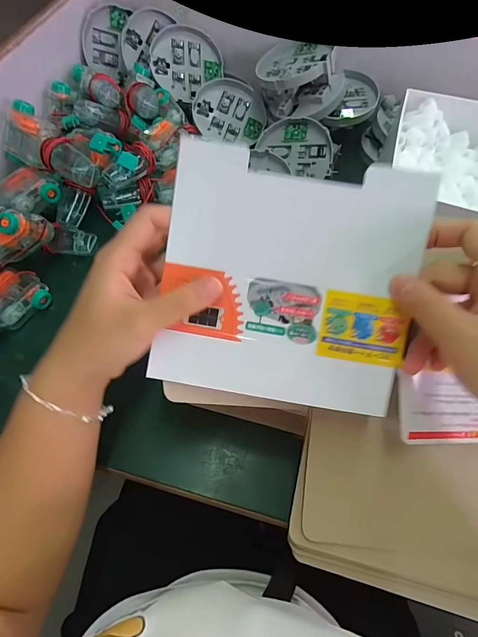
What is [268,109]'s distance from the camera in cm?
52.9

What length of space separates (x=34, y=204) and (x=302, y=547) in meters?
0.432

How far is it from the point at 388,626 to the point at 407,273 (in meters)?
0.431

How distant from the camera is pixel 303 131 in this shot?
0.486 meters

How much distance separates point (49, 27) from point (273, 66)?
0.287 meters

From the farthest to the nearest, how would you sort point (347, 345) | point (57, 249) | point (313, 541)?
point (57, 249) > point (313, 541) > point (347, 345)

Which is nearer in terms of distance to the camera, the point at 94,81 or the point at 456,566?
the point at 456,566

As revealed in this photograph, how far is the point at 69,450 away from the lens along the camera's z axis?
10.29 inches

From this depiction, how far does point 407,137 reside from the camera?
43.3cm

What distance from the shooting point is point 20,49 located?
0.417 m

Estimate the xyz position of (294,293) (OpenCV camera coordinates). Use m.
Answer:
(0.038, -0.017, 0.250)

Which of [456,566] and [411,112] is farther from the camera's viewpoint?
[411,112]

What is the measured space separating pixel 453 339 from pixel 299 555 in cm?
21.5

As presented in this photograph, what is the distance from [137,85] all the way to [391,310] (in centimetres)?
43.0

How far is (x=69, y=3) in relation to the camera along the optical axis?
1.548 ft

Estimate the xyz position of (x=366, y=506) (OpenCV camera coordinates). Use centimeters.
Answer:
(10.4, 15.4, 30.0)

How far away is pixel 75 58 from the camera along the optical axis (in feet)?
1.641

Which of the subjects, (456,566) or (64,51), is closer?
(456,566)

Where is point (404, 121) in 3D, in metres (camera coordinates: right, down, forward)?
(0.196, -0.233, 0.434)

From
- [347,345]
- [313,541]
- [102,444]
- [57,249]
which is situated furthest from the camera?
[57,249]

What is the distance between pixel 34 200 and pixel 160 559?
452 millimetres

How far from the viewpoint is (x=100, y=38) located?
52.2cm

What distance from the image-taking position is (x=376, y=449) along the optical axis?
0.304 meters
